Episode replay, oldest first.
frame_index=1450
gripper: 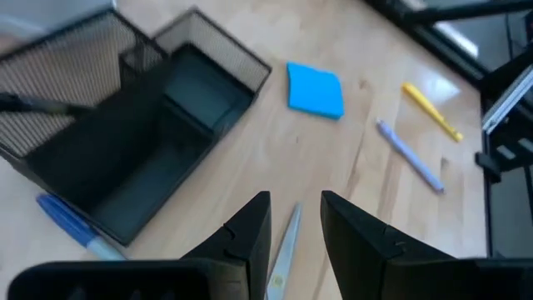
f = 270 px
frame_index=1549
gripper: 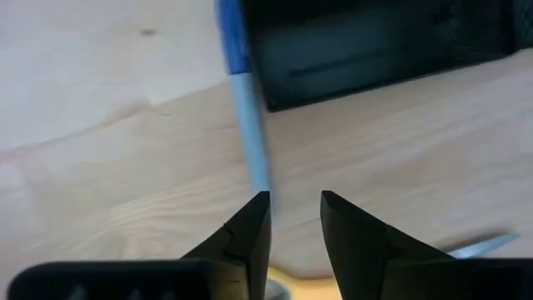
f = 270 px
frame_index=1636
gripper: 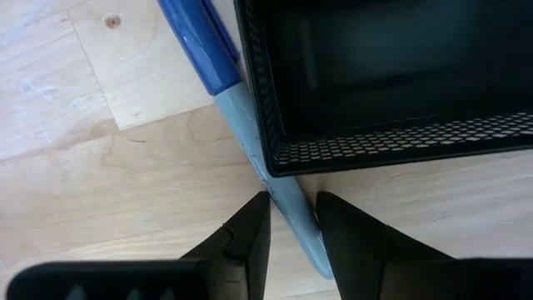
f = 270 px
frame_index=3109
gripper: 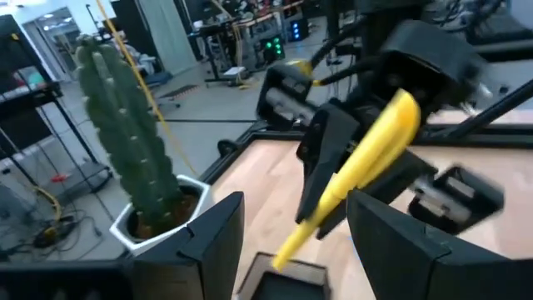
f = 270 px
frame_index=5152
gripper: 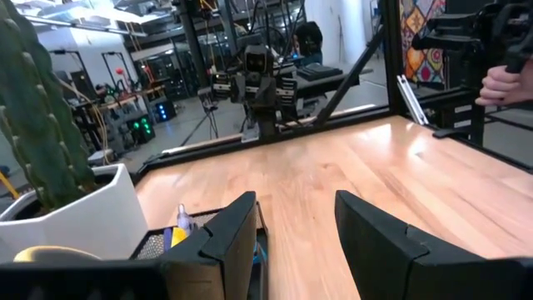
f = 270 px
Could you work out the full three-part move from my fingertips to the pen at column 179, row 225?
9.6 cm to the left / 9.7 cm down / 12.1 cm forward.
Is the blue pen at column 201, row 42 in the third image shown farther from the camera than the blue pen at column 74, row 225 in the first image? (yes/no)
No.
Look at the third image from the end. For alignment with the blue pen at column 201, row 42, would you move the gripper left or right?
Left.
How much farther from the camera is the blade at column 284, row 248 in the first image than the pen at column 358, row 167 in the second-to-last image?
11.0 cm.
